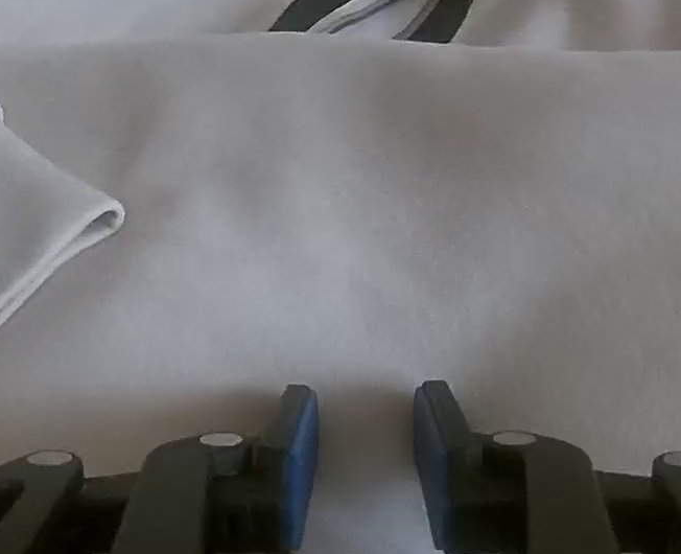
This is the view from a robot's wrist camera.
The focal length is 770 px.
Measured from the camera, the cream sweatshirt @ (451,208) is 17.8cm away.
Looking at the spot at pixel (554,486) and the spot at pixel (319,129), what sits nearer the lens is the spot at pixel (554,486).
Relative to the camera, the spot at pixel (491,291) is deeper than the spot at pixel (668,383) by 2.5cm.
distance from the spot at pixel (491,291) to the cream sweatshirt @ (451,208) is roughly 2.5cm
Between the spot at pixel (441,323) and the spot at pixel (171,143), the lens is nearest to the spot at pixel (441,323).
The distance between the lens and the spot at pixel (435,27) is 23.0cm.
